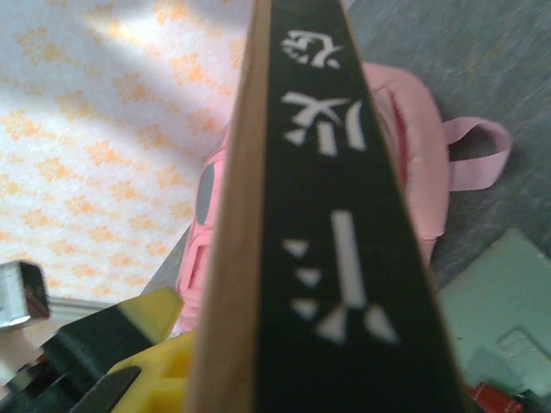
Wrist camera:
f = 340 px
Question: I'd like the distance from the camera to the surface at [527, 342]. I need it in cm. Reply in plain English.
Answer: The distance from the camera to the surface at [527, 342] is 20.4 centimeters.

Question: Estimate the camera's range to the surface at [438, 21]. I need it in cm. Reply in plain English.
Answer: In camera coordinates, the surface at [438, 21] has a depth of 35.3 centimeters.

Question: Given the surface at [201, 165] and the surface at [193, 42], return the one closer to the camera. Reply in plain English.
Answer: Comparing the surface at [201, 165] with the surface at [193, 42], the nearer to the camera is the surface at [193, 42].

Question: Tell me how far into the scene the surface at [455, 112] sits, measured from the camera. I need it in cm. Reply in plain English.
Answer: Measured from the camera, the surface at [455, 112] is 30.7 centimeters away.

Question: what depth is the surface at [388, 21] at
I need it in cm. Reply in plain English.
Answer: The surface at [388, 21] has a depth from the camera of 41.7 centimeters.

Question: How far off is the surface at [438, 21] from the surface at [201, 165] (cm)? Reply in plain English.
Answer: Measured point to point, the surface at [201, 165] and the surface at [438, 21] are 45.8 centimeters apart.

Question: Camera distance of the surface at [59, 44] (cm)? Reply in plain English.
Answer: Relative to the camera, the surface at [59, 44] sits at a depth of 46.2 centimeters.

